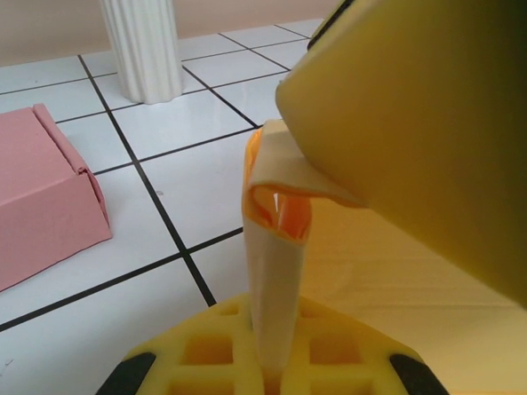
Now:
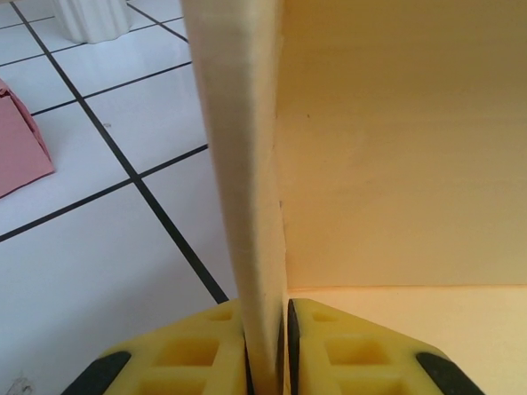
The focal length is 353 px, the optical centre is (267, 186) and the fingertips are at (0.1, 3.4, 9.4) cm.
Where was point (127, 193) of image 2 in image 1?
[176, 267]
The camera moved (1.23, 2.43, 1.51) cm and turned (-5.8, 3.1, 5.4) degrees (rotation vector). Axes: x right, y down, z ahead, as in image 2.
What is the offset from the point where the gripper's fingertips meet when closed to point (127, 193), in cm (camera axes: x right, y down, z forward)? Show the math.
Match in image 1: (176, 267)
Lens distortion: small
With the camera's turn undone = (176, 267) rotated by (5.8, -3.1, -5.4) degrees = (164, 240)
Shift in y = 240 − 193 = 47 px
Pixels from centre = 240 − 186 = 54 px
Depth = (focal length × move down − pixels from centre × move ahead) / shift = (353 × 2.43 − 54 × 1.51) / 47 = (857.79 − 81.54) / 47 = 776.25 / 47 = 16.5 cm
Right of the camera = (x − centre x) × depth / focal length = (127 − 267) × 16.5 / 353 = -6.5 cm
Down from the camera = (y − centre y) × depth / focal length = (193 − 186) × 16.5 / 353 = 0.3 cm
Offset = (right, down, depth) − fingertips = (-6.5, 0.3, 16.5) − (0.1, 3.4, 9.4) = (-6.6, -3.1, 7.1) cm
Between the fingers? no
